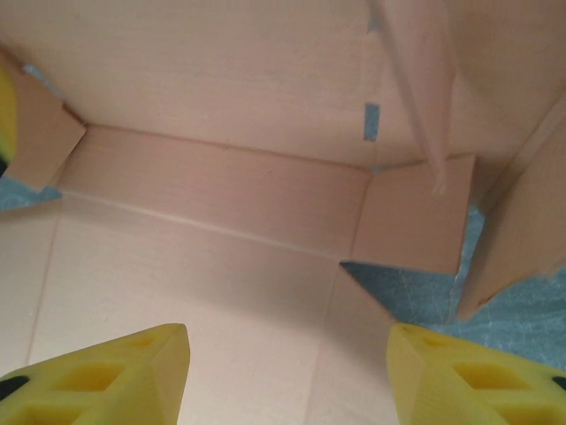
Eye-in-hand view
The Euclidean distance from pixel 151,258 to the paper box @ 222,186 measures 5 centimeters.
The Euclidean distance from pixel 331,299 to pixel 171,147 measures 10 centimeters.
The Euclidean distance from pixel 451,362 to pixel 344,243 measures 7 centimeters.
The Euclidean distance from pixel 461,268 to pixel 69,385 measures 16 centimeters.
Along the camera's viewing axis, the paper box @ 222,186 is 16 centimeters out.
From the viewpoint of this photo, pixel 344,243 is 14 centimeters away.
